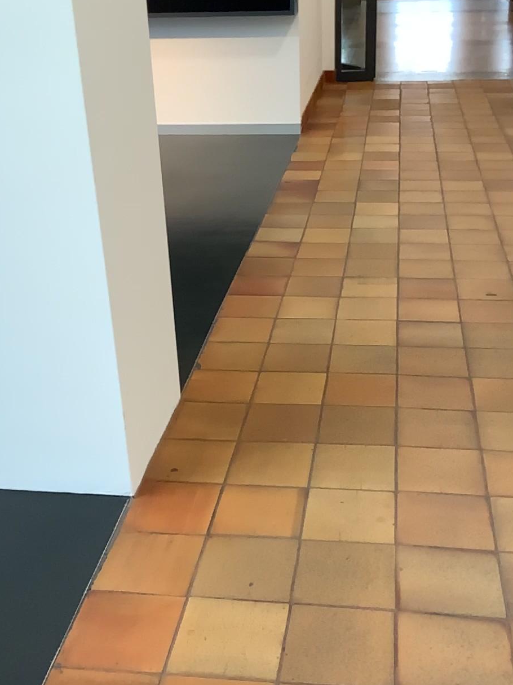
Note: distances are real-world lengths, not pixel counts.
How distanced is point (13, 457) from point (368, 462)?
40.7 inches

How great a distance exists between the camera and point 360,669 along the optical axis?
1918mm

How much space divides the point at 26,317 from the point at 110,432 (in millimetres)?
385

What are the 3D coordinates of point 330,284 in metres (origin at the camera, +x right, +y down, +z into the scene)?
(0.33, -0.26, 4.02)

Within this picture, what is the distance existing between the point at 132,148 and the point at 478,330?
5.42 ft

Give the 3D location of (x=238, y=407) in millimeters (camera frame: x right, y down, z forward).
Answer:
(-63, 219, 3038)

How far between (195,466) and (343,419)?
53 cm

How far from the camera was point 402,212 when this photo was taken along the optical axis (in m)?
4.94

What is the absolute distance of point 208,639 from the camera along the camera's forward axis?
2.02 metres

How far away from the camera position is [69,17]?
203cm

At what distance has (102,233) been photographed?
2242 mm

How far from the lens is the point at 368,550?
2289mm

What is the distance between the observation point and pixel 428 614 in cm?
207

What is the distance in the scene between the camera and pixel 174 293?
389 cm

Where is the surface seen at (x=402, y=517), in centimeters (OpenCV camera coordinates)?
(40, 47, 242)

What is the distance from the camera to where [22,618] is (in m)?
2.11
